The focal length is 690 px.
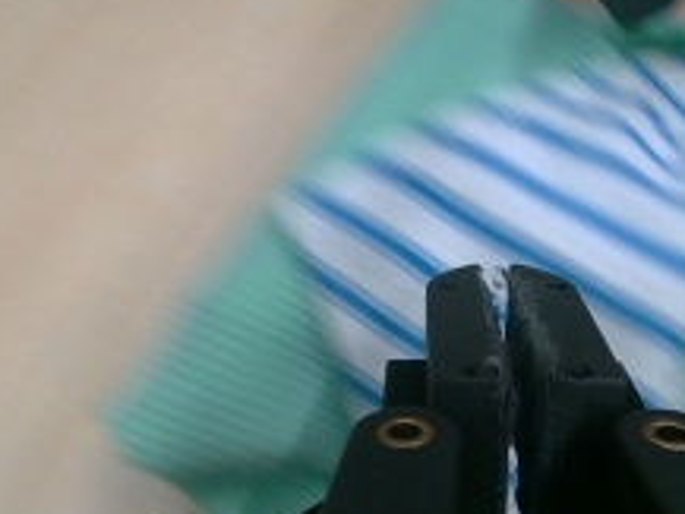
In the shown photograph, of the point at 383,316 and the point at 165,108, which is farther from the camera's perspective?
the point at 165,108

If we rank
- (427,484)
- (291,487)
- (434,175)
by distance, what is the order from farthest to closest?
(434,175), (291,487), (427,484)

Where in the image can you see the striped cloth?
[588,203]

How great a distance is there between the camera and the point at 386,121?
0.663 ft

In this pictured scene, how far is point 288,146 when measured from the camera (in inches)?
7.94

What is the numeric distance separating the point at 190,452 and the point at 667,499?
12.7cm

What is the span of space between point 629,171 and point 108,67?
15.8cm

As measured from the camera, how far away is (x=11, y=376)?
0.178 meters

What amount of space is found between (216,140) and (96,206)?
37 mm

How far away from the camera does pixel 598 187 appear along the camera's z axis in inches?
7.07

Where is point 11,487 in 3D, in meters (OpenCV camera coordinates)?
(-0.075, 0.053, 0.165)

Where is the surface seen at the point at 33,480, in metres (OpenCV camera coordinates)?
(-0.070, 0.052, 0.166)

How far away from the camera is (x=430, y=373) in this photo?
7.8 centimetres

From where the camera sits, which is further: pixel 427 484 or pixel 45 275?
pixel 45 275

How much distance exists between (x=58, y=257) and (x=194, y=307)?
4.1 centimetres

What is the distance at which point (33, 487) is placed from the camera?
0.541 ft

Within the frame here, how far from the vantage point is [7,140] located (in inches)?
8.33

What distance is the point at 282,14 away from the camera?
0.225 metres
